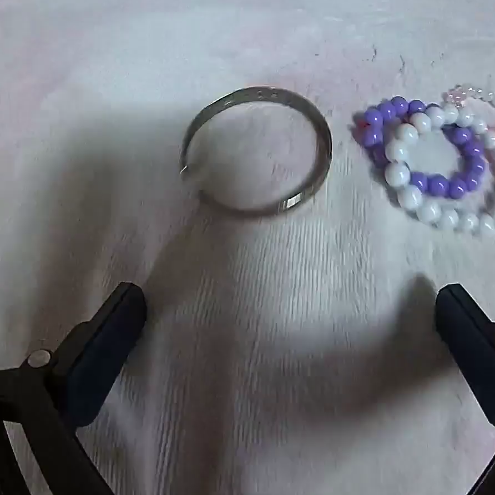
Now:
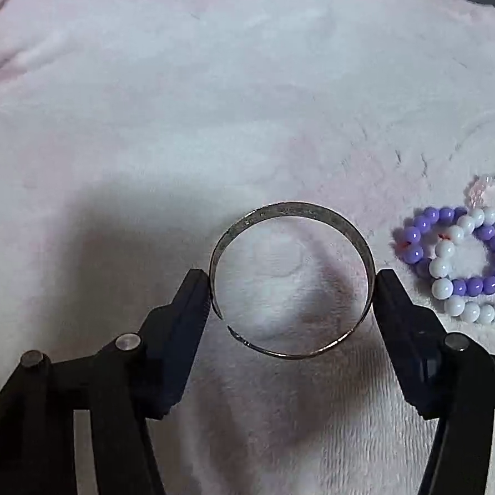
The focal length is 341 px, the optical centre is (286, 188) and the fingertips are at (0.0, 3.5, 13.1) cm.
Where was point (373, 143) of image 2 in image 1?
[352, 38]
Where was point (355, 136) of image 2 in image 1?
[336, 31]
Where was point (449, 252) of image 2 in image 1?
[410, 137]
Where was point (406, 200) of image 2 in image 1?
[375, 90]
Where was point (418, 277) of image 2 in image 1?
[374, 164]
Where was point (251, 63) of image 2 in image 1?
out of view
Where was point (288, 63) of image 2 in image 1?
out of view
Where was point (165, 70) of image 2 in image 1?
out of view
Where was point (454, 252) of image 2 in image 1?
[416, 139]
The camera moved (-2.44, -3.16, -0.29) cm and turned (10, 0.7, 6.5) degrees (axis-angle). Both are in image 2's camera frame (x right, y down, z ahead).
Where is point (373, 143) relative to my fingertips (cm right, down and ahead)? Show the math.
Match in image 1: (352, 38)
Lens distortion: too large to triangulate
Depth by eye ≈ 20.4 cm
Right of the camera ≈ 5.4 cm
Down from the camera ≈ -2.8 cm
From the fingertips = (right, down, depth) - fingertips = (5.4, -2.8, 20.4) - (0.0, 3.5, 13.1) = (5.4, -6.3, 7.3) cm
Between the fingers? no
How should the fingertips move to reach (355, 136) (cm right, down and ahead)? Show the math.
Match in image 1: (336, 31)
Lens distortion: too large to triangulate
Depth by eye ≈ 20.7 cm
Right of the camera = (x - centre x) * depth / focal length = (355 - 286) * 20.7 / 341 = 4.2 cm
Down from the camera = (y - centre y) * depth / focal length = (136 - 188) * 20.7 / 341 = -3.2 cm
From the fingertips = (right, down, depth) - fingertips = (4.2, -3.2, 20.7) - (0.0, 3.5, 13.1) = (4.2, -6.7, 7.6) cm
Between the fingers? no
